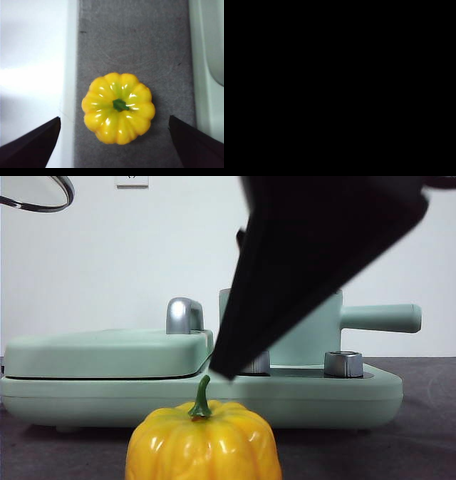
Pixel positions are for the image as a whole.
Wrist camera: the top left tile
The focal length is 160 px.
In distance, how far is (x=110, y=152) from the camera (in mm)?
204

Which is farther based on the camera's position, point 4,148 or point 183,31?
point 183,31

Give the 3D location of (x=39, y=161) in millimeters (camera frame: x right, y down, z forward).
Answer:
(-45, 47, 95)

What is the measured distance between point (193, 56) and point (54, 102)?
0.605 ft

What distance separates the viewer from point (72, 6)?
0.234 m

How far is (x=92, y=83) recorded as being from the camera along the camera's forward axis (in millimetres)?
170

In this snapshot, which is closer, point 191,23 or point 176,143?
point 176,143

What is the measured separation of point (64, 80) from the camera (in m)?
0.217

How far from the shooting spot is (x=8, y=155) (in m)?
0.073

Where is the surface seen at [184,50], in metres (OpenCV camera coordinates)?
(0.098, -0.047, 0.224)

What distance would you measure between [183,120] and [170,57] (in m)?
0.087

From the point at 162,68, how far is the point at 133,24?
0.077 metres

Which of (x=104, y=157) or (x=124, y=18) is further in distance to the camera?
(x=124, y=18)

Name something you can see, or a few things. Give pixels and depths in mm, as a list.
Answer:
- pumpkin [118, 109]: 159 mm

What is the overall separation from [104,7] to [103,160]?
21.3cm

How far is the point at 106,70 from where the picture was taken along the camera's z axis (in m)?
0.219

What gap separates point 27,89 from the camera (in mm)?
215

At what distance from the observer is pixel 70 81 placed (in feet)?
0.711
